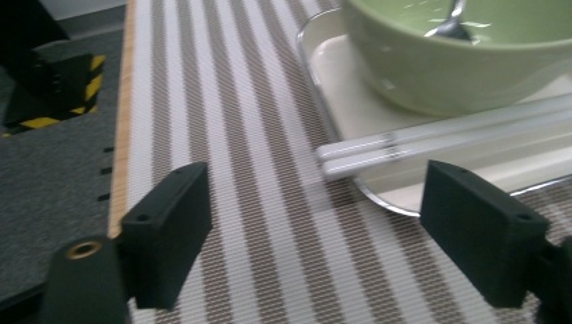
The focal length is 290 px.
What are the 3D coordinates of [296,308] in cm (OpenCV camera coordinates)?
(0.5, 6.2, 12.3)

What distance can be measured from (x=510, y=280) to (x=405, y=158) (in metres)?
0.074

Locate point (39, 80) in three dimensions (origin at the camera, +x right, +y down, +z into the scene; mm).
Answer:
(-867, -286, 1022)

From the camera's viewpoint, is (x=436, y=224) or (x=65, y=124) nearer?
(x=436, y=224)

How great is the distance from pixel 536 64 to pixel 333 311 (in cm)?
11.8

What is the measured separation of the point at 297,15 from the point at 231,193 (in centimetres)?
15.5

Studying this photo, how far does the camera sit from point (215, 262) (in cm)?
13.6

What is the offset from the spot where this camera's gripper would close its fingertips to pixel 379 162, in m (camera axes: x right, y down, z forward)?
(0.031, -0.006, 0.017)

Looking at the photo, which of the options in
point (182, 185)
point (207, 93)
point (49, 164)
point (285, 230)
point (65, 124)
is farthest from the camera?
point (65, 124)

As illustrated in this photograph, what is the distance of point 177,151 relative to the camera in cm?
17.2

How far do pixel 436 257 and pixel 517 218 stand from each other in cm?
7.5

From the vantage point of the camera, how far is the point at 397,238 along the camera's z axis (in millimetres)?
134

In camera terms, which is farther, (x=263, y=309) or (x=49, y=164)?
(x=49, y=164)

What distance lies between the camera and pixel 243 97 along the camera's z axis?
18.8 centimetres

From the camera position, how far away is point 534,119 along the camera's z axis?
0.135 meters

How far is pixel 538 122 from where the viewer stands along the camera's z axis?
0.441ft

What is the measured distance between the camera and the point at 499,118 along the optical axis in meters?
0.136

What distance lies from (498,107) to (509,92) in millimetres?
20

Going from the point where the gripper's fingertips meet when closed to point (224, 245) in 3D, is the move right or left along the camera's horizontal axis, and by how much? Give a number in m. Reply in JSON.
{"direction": "left", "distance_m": 0.040}

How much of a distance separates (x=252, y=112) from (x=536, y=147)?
0.153m

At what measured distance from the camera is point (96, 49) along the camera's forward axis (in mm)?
1226

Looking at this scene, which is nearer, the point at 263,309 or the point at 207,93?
the point at 263,309

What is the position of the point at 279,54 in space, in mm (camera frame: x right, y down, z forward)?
(-4, -75, 207)

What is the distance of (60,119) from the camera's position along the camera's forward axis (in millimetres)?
1029

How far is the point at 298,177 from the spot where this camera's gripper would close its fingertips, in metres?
0.042

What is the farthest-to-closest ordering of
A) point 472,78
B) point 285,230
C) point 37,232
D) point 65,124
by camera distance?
point 65,124
point 37,232
point 285,230
point 472,78

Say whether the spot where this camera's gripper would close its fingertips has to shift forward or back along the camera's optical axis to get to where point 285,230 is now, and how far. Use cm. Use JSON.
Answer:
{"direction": "forward", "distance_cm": 2.8}
